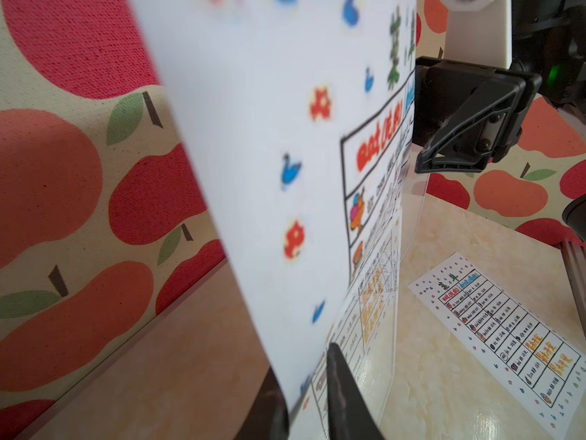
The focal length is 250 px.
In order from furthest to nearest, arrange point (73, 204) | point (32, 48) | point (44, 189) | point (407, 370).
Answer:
1. point (407, 370)
2. point (73, 204)
3. point (44, 189)
4. point (32, 48)

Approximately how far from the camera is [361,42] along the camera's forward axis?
0.066m

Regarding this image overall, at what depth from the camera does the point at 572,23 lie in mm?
163

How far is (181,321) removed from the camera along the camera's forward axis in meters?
0.441

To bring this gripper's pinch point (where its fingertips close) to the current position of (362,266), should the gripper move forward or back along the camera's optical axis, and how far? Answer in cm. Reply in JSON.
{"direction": "forward", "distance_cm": 2.5}

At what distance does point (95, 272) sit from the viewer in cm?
34.3

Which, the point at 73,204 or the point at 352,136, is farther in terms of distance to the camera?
the point at 73,204

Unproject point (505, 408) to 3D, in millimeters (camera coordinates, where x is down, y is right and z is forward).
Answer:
(287, 346, 380)

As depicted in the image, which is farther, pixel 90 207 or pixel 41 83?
pixel 90 207

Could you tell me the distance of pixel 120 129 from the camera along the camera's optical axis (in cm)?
29.9

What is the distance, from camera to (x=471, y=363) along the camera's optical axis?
42.5 cm

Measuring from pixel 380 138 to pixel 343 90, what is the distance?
4.3cm

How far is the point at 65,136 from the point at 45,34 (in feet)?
0.271

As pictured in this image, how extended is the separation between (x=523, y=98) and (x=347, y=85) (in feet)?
0.558

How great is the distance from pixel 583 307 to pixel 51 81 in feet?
3.281

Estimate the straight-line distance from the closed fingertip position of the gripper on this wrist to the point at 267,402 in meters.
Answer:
0.032

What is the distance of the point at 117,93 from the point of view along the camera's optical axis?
0.929 feet

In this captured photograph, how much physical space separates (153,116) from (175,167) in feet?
0.240

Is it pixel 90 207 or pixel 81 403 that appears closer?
pixel 90 207

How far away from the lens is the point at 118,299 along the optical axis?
0.384 meters

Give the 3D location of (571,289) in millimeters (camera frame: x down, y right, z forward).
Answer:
(168, 717, 583)

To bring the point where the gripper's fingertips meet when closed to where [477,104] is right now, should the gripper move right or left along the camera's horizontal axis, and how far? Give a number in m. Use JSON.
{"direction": "right", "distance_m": 0.115}

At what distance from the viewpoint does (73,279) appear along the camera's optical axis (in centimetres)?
32.4

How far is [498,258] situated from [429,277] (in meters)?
0.237

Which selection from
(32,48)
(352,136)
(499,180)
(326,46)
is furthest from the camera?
(499,180)

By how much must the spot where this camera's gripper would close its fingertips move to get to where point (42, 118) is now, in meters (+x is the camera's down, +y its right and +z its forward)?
(-0.138, -0.239, 0.148)

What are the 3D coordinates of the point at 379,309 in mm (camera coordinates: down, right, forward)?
(65, 68, 187)
